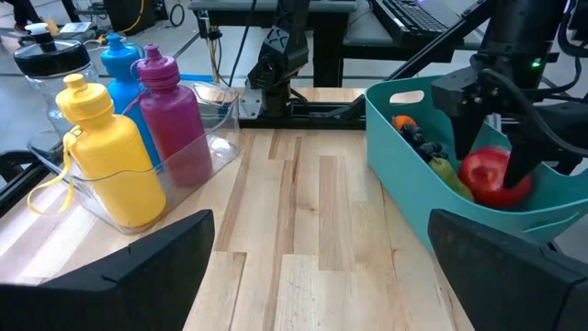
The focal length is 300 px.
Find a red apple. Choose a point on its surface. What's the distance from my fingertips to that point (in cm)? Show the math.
Where the fingertips would meet: pixel (324, 220), depth ≈ 11.0 cm
Red apple: pixel (493, 175), depth ≈ 36.4 cm
Ahead = object depth − fingertip depth = 36.4 − 11.0 = 25.4 cm
Right of the fingertips ≈ 23.4 cm
Down from the fingertips ≈ -1.1 cm
Distance = √(ahead² + right² + down²) = √(25.4² + 23.4² + (-1.1)²) = 34.6 cm
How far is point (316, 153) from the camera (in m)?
0.521
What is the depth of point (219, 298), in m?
0.320
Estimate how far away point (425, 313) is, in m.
0.307
